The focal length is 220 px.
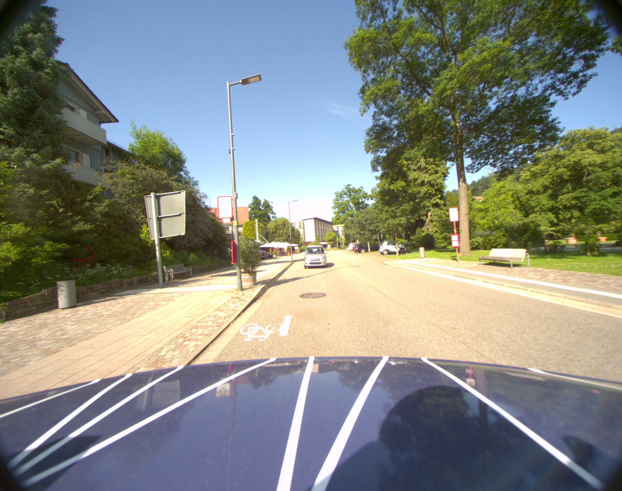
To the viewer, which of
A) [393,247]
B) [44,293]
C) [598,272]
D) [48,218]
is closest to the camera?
[44,293]

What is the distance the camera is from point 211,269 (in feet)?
52.6

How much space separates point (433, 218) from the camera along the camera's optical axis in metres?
37.1

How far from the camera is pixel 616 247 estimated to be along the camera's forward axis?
1635 cm

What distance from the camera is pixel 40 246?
672 cm

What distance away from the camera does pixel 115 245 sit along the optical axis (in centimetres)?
1002

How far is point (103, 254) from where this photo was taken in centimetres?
962

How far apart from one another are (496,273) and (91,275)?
51.0 ft

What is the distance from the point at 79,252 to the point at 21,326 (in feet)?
13.1

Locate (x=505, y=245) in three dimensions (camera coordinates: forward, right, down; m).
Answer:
(17.52, 15.52, -0.22)

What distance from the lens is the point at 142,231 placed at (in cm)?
1464

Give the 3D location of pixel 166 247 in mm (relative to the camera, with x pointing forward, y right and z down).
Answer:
(15959, -10658, -67)

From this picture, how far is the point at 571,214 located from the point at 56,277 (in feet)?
255

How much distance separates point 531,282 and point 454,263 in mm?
5576

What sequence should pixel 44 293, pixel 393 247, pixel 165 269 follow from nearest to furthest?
pixel 44 293, pixel 165 269, pixel 393 247

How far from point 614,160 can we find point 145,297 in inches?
2906

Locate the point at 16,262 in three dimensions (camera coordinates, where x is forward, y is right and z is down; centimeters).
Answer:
(597, -808, 40)

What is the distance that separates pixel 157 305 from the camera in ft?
22.3

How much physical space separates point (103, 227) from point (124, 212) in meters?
4.78

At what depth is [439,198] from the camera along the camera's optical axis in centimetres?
3729

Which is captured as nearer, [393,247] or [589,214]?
[393,247]

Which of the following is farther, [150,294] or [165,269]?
[165,269]

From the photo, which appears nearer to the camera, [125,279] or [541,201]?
[125,279]
